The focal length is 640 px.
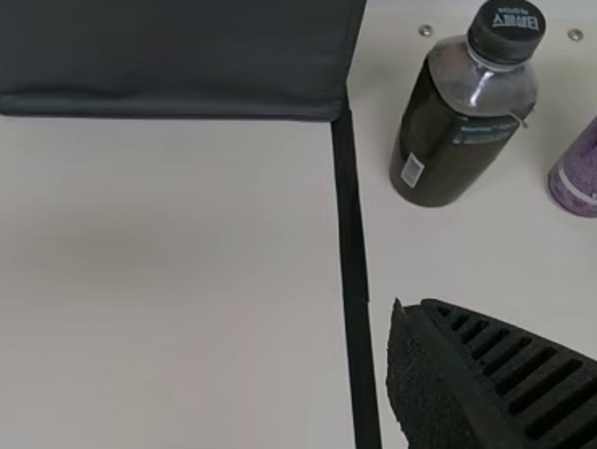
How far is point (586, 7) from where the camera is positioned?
2.142 feet

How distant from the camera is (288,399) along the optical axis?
43.7 centimetres

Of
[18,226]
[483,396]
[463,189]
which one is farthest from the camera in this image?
[463,189]

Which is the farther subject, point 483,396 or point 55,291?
point 55,291

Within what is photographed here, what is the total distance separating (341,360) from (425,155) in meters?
0.16

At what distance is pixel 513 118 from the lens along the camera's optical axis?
1.414 ft

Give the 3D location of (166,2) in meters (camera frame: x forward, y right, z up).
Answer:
(0.450, -0.093, 0.155)

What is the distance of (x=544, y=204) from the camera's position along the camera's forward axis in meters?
0.55

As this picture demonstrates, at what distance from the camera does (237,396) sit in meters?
0.43

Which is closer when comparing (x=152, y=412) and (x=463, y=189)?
(x=152, y=412)

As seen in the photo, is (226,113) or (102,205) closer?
(102,205)

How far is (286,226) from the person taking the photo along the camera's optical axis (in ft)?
1.66

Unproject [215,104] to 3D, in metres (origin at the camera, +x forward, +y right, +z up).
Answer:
(0.540, -0.071, 0.101)

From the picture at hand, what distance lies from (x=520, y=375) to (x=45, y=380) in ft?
1.31

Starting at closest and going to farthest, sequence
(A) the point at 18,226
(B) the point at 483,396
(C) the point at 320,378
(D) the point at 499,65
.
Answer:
1. (B) the point at 483,396
2. (D) the point at 499,65
3. (C) the point at 320,378
4. (A) the point at 18,226

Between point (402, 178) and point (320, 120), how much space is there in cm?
9.5

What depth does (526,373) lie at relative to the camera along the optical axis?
93 millimetres

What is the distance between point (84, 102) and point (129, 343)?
0.21 metres

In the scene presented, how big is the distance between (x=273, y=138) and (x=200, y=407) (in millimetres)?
237

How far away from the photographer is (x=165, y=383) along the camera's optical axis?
0.43 m

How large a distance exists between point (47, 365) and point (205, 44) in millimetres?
265

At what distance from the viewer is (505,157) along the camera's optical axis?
1.856 ft

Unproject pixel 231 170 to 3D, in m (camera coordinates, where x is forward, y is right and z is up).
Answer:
(0.526, -0.056, 0.044)
